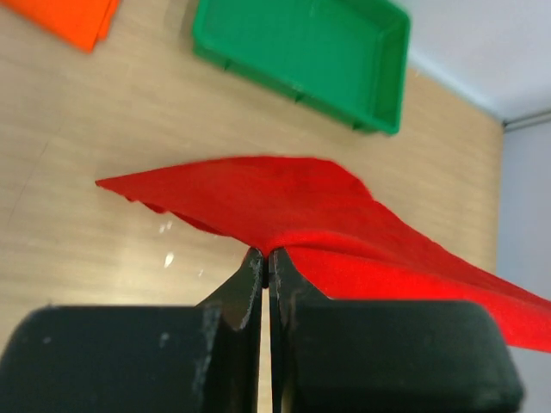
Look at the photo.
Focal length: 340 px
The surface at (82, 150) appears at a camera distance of 40.2 centimetres.
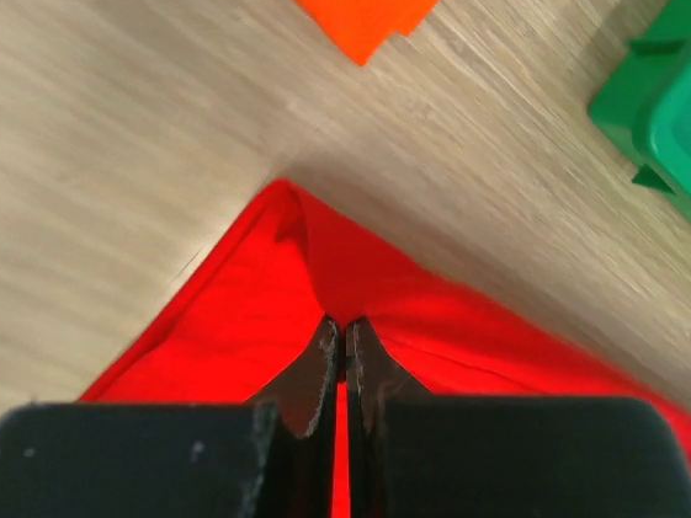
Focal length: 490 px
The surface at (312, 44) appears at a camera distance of 21.8 centimetres.
